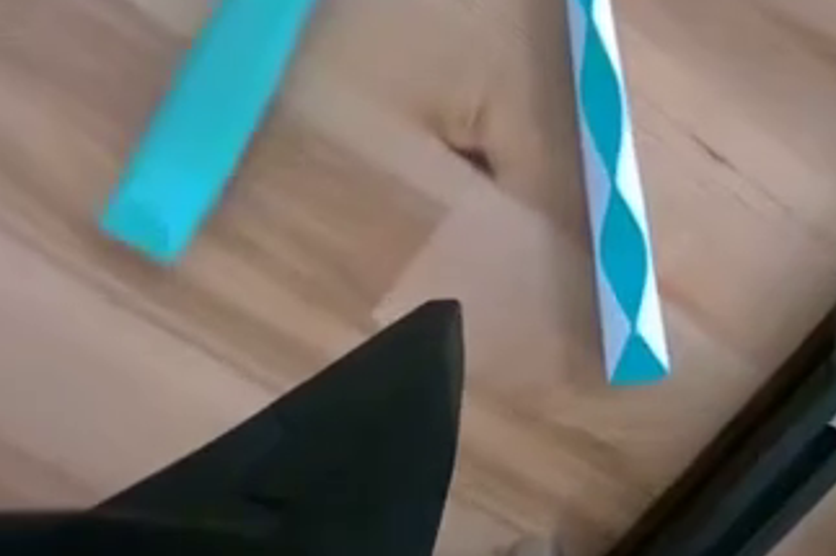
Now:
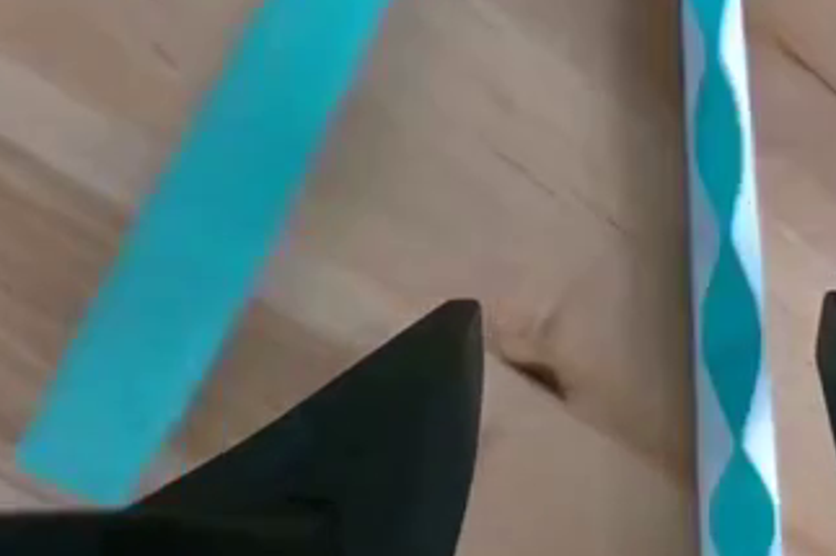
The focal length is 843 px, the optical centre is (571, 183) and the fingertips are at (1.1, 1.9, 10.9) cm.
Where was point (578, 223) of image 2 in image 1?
[496, 32]
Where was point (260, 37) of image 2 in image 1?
out of view
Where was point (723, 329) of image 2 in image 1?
[596, 99]
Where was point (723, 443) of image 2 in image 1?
[604, 186]
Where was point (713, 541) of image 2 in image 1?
[604, 275]
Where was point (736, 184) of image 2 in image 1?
out of view
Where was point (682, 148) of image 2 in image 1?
out of view
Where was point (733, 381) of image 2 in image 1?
[607, 135]
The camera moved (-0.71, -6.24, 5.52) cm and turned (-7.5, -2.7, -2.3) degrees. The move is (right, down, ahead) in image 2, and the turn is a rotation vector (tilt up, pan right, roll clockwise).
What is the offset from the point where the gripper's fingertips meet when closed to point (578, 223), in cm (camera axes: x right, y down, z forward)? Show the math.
In image 1: (496, 32)
Lens distortion: small
Corrected for the turn = (496, 32) rotated by (7.5, 2.7, 2.3) degrees = (543, -87)
Parallax in y = -87 - 223 = -310 px
Pixels from centre = -87 - 183 = -270 px
Depth = (focal length * move down - pixels from centre * move ahead) / parallax = (843 * (-6.24) - (-270) * 5.52) / (-310) = (-5260.32 - (-1490.4)) / (-310) = -3769.92 / (-310) = 12.2 cm
Right of the camera = (x - centre x) * depth / focal length = (578 - 571) * 12.2 / 843 = 0.1 cm
Down from the camera = (y - centre y) * depth / focal length = (223 - 183) * 12.2 / 843 = 0.6 cm
Offset = (right, down, depth) - fingertips = (0.1, 0.6, 12.2) - (1.1, 1.9, 10.9) = (-1.0, -1.3, 1.3) cm
Would closing now pinch that exact spot? no
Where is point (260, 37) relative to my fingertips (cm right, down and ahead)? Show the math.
In image 1: out of view, so can't triangulate
Depth by eye ≈ 10.1 cm
Right of the camera = (x - centre x) * depth / focal length = (260 - 571) * 10.1 / 843 = -3.7 cm
Down from the camera = (y - centre y) * depth / focal length = (37 - 183) * 10.1 / 843 = -1.7 cm
Offset = (right, down, depth) - fingertips = (-3.7, -1.7, 10.1) - (1.1, 1.9, 10.9) = (-4.8, -3.6, -0.8) cm
Would closing now pinch that exact spot? no
